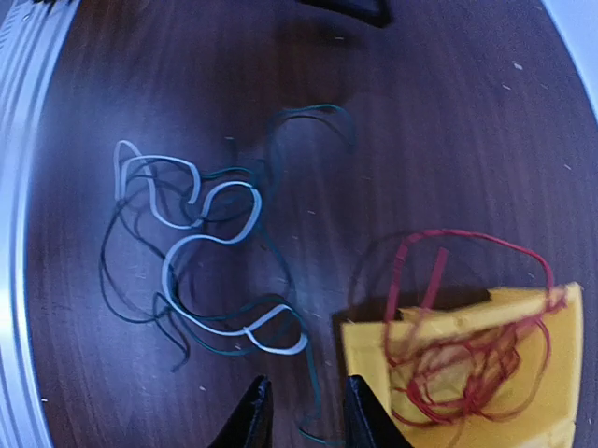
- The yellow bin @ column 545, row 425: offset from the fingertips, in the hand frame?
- 7 inches to the right; 5 inches down; 1 inch forward
